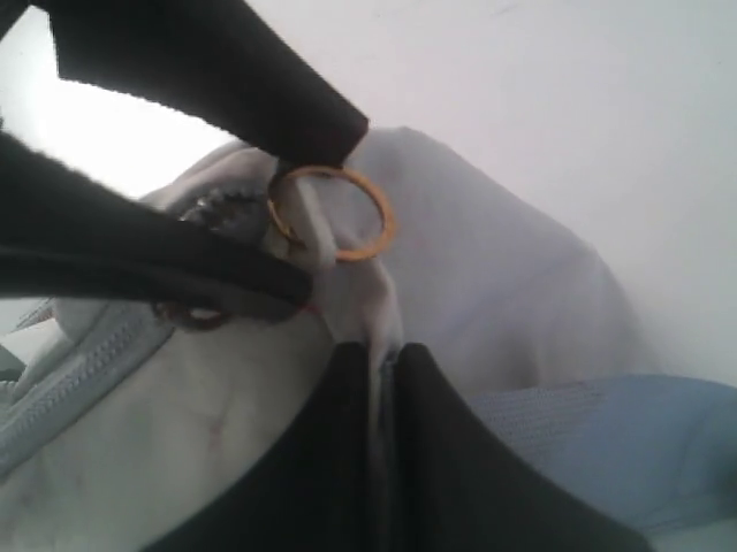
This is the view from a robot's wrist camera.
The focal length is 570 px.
Please tell me whether the spot at pixel (100, 132) or the spot at pixel (713, 168) is farther from the camera.
Answer:
The spot at pixel (100, 132).
What depth would a depth sensor at the camera report for the spot at pixel (472, 91)? A rough figure will do.
Answer:
356 millimeters.
Depth check: is the spot at pixel (471, 512) in front of the spot at pixel (412, 105) from the camera's point of view?
Answer:
Yes.
The spot at pixel (734, 75) or the spot at pixel (405, 370), farther from camera?
Answer:
The spot at pixel (734, 75).
If you stretched a string from the spot at pixel (734, 75) straight to the spot at pixel (100, 132), how long would it be? A rough figure will do.
Answer:
451 millimeters.
Not the pixel distance, the real one: how far is the spot at pixel (713, 168) from the spot at pixel (405, 370)? A rough figure will do.
Answer:
239 millimeters.
